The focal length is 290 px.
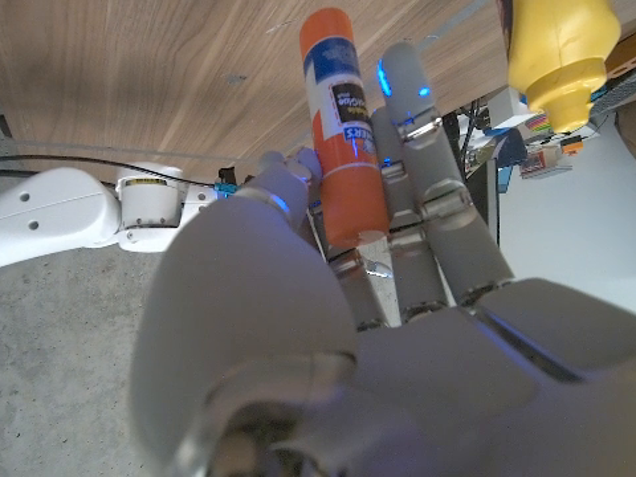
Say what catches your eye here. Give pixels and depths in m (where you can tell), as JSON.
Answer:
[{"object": "orange glue stick", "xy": [339, 139]}, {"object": "yellow mustard bottle", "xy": [561, 53], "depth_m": 0.208}]

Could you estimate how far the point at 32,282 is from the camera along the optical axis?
1.874ft

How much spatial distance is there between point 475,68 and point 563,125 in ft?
1.15

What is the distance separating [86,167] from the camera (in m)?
0.57

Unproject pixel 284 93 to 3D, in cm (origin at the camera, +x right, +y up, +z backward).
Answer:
(-5.5, 20.8, -46.7)

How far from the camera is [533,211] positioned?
6.723 ft

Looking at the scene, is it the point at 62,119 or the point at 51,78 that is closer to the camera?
the point at 51,78

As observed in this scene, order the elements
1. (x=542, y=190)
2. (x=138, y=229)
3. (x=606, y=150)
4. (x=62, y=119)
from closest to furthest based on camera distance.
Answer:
(x=138, y=229) < (x=62, y=119) < (x=606, y=150) < (x=542, y=190)

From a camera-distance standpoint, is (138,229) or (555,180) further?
(555,180)

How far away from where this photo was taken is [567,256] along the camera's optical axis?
75.83 inches

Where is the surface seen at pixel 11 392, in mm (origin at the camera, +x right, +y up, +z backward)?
(-620, -287, -523)

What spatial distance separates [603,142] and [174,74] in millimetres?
2297

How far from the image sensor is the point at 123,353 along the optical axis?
66.3cm

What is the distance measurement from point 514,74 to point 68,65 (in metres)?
0.44

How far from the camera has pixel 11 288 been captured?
0.55 meters

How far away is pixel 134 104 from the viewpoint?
16.19 inches

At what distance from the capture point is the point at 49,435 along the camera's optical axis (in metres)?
0.55

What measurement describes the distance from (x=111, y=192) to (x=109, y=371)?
568 millimetres
